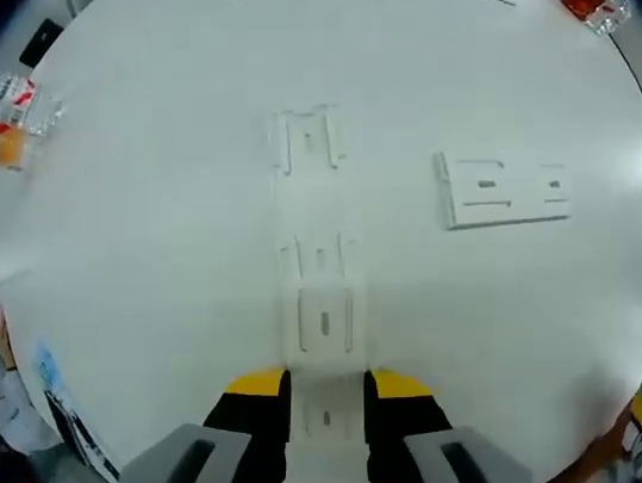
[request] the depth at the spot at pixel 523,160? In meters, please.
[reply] Roughly 0.124 m.
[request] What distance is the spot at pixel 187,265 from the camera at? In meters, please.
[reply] Roughly 0.141 m.
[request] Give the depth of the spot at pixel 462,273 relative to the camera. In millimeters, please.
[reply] Roughly 127 mm.
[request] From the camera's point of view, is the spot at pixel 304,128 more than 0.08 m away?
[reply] Yes.
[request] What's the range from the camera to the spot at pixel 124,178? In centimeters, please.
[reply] Roughly 14.8 cm.
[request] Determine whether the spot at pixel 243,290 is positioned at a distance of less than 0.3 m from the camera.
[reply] Yes.
